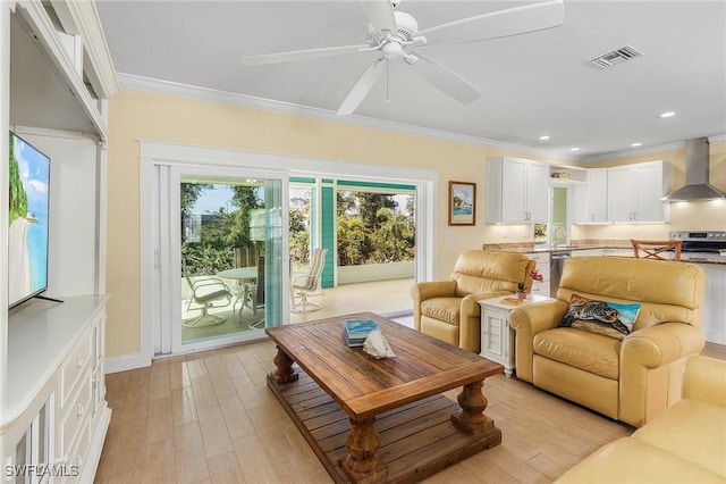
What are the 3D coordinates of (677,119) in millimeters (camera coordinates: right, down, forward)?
(3983, -1543, 4398)

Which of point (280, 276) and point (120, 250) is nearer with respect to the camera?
point (120, 250)

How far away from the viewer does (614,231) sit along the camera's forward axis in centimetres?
657

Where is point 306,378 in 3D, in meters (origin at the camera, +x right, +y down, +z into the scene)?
(-0.45, 1.10, 2.79)

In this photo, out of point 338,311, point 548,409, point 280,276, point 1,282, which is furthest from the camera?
point 338,311

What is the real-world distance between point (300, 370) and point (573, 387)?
6.77 feet

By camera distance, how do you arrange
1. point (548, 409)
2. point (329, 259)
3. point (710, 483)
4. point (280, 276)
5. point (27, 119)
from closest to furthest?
point (710, 483) < point (27, 119) < point (548, 409) < point (280, 276) < point (329, 259)

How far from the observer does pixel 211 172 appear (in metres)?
3.53

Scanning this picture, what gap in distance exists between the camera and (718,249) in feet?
16.8

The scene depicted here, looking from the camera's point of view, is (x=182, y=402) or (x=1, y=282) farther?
(x=182, y=402)

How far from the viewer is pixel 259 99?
3.64 m

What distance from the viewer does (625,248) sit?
6.19 m

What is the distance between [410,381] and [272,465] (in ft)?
2.88

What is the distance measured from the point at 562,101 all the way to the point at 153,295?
467 centimetres

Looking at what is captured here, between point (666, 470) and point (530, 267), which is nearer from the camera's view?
point (666, 470)

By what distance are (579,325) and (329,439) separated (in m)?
1.99

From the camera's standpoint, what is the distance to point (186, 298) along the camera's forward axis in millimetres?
3531

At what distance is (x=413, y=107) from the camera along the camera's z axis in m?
3.99

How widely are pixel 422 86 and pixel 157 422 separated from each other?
349 cm

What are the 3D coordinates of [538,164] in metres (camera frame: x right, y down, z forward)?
(2.91, -1.29, 5.78)

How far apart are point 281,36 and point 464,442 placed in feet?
9.45

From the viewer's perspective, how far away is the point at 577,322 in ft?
8.68

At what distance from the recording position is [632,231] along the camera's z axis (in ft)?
20.6
